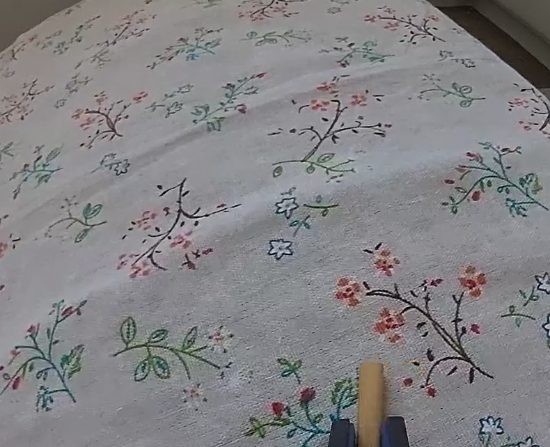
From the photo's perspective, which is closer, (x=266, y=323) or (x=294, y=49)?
(x=266, y=323)

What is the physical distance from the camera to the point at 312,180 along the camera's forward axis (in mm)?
182

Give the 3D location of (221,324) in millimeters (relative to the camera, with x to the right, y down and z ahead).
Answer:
(-19, 34, 146)

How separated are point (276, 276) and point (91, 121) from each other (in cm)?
17.0

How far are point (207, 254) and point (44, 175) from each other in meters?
0.13

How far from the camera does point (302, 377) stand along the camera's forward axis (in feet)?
0.43

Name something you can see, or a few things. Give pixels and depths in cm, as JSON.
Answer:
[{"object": "floral tablecloth", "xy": [228, 180], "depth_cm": 19.2}, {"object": "wooden chopstick", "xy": [369, 390], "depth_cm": 12.2}]

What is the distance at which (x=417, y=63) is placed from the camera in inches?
9.23

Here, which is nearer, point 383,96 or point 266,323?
point 266,323

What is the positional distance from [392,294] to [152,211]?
0.11 m

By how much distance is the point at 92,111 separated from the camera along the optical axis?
0.831ft

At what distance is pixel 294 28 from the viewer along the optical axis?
0.28m

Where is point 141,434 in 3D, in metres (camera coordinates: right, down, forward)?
(-0.048, 0.066, 0.126)

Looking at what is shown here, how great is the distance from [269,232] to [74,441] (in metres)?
0.11

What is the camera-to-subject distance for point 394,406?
0.393 ft

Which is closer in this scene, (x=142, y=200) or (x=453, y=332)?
(x=453, y=332)

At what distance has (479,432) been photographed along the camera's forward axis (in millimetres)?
110

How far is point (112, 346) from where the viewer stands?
0.484 feet
